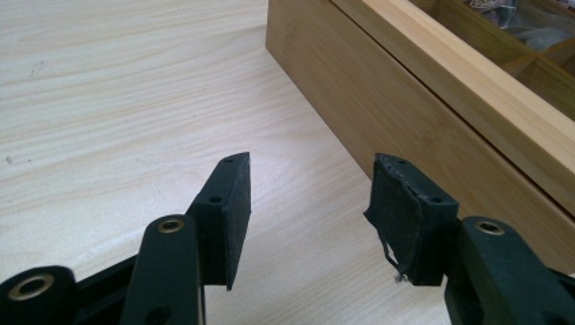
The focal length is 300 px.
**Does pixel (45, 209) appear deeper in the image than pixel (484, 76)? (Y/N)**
Y

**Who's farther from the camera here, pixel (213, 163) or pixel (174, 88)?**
pixel (174, 88)

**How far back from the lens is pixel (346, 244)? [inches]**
6.3

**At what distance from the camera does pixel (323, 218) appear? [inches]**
6.6

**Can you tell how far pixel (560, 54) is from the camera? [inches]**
6.7

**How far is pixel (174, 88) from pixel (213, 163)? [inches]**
2.9

